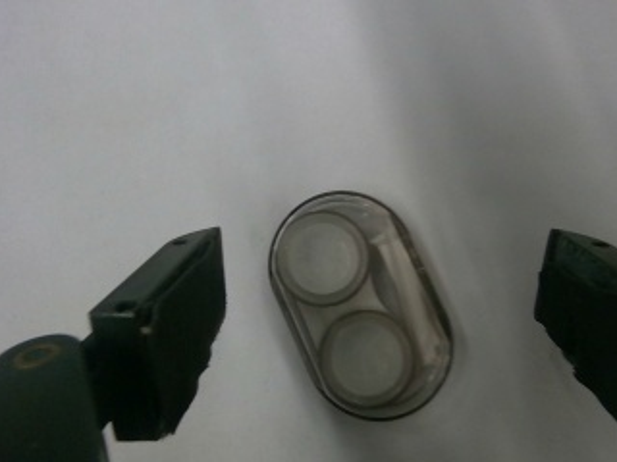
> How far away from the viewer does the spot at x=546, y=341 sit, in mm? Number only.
125
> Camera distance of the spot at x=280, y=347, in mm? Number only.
132
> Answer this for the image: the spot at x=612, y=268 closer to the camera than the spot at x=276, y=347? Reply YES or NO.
YES
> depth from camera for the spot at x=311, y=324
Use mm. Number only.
115
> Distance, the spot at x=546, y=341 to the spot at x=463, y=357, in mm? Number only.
26
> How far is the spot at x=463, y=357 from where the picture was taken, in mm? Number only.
127
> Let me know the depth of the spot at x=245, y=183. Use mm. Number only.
137
